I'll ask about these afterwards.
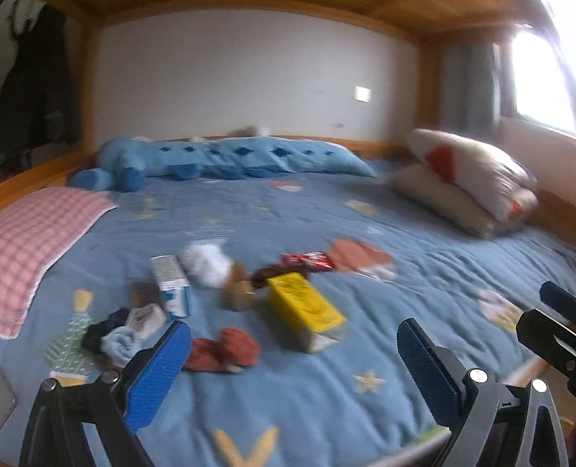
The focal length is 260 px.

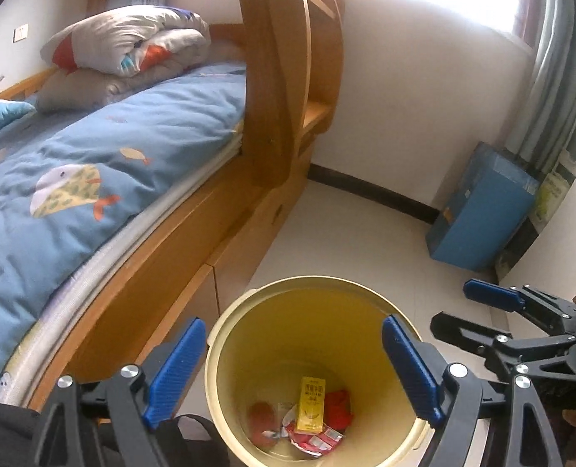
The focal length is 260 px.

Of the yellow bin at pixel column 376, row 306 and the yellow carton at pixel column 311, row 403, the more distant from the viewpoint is the yellow carton.
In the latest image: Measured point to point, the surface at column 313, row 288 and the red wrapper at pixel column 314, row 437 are 0.305 m apart.
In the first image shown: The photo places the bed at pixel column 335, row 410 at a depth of 0.221 m.
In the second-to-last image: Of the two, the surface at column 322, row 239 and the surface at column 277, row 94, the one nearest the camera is the surface at column 322, row 239.
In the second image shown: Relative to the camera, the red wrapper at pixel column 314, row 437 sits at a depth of 0.369 m.
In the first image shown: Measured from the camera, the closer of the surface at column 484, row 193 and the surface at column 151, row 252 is the surface at column 151, row 252.
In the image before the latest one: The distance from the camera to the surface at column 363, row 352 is 0.293 m.
